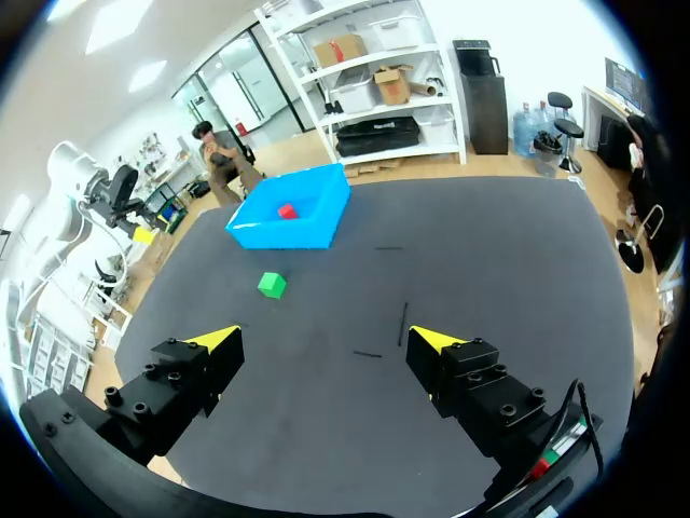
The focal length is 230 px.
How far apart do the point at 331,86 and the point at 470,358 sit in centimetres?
228.9

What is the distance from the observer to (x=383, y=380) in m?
0.222

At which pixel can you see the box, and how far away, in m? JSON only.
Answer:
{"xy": [319, 222], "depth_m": 0.361}

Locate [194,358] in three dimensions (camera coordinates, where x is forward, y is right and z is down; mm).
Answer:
(57, -44, 34)

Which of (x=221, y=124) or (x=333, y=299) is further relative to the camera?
(x=221, y=124)

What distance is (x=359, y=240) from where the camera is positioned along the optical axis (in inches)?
14.96

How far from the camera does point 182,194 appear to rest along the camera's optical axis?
3632mm

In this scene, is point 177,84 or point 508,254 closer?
point 508,254

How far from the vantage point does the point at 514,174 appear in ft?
3.967

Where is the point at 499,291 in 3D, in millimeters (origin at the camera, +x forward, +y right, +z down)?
(227, 208, 50)

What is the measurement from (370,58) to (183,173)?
14.238 ft

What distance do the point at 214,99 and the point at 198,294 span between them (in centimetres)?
438.9

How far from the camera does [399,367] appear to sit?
0.226 metres

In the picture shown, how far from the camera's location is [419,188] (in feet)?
1.337

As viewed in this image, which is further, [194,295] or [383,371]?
[194,295]

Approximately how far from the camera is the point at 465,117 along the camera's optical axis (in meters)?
1.554

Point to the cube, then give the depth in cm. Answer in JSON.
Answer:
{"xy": [287, 212], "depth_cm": 45.8}

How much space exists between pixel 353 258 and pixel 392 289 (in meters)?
0.090

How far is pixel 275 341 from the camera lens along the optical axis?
1.021 feet
